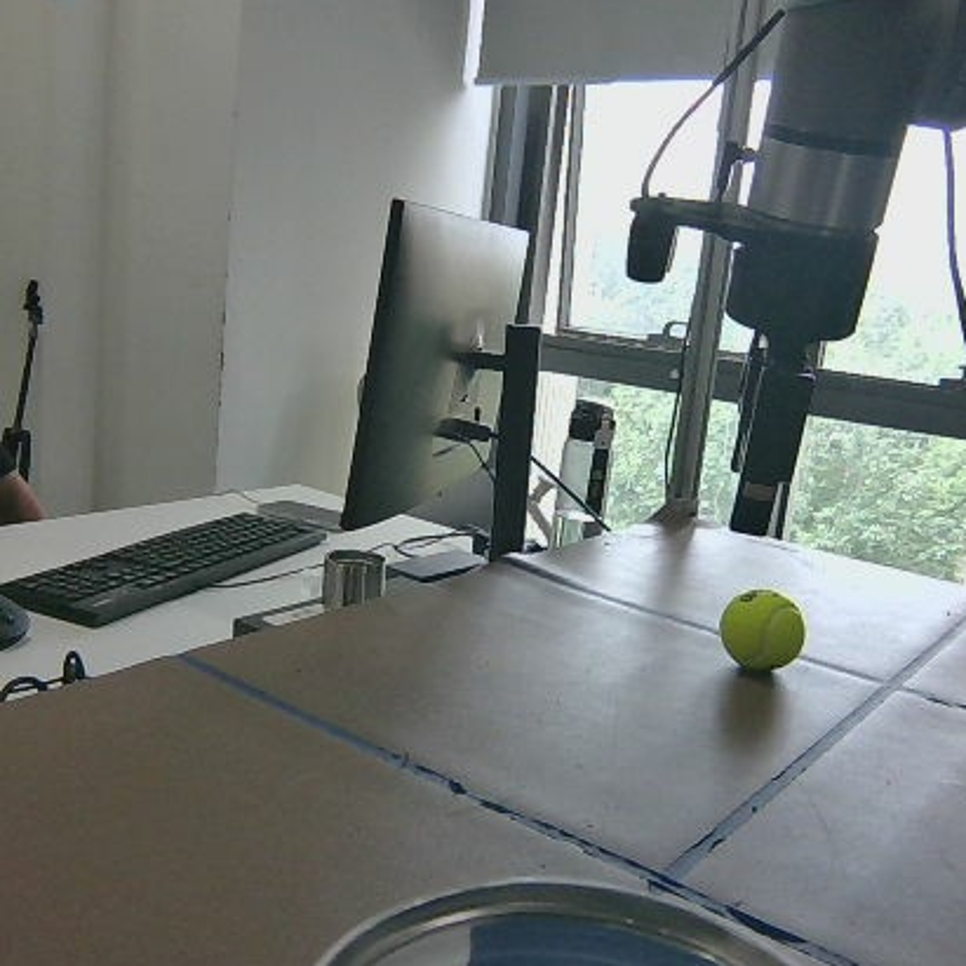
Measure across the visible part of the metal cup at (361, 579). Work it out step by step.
Real size: about 5.6 cm
Opposite edges: (323, 579), (384, 579)
Size in the image = 384 - 323 = 61 px
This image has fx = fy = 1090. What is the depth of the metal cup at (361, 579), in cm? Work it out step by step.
Depth = focal length * real size / size in the image = 1090 * 5.6 / 61 = 100.1 cm
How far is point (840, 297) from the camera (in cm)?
58.7
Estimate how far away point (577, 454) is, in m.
1.439
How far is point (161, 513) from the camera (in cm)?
156.8
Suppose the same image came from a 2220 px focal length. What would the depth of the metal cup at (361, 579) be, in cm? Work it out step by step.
Depth = focal length * real size / size in the image = 2220 * 5.6 / 61 = 203.8 cm
